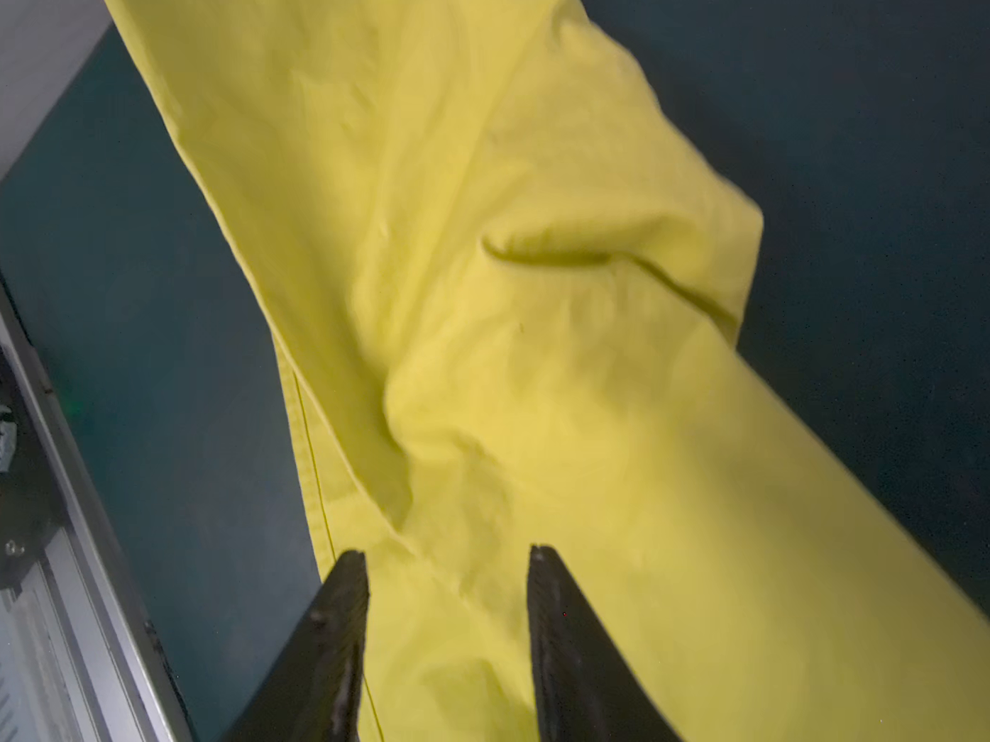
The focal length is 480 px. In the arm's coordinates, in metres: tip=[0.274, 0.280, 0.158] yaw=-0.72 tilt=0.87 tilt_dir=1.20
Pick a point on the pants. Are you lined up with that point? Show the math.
Pants: at (480, 259)
Going straight down, the gripper lands at: (558, 535)
Error right in the picture ≈ -0.011 m
Error up in the picture ≈ 0.096 m
Picture right, in the arm's axes = (cos(yaw), sin(yaw)) = (cos(-0.72), sin(-0.72)) = (0.752, -0.659)
Picture up, in the arm's axes = (-sin(yaw), cos(yaw)) = (0.659, 0.752)
Move = error right × picture right + error up × picture up = -0.011 × (0.752, -0.659) + 0.096 × (0.659, 0.752) = (0.055, 0.079) m
New position = tip + move = (0.274, 0.280) + (0.055, 0.079) = (0.329, 0.359) m
Distance to move = √(0.055² + 0.079²) = 0.096 m
Lined up (within 0.02 m)? 0.096 ≥ 0.02, so no
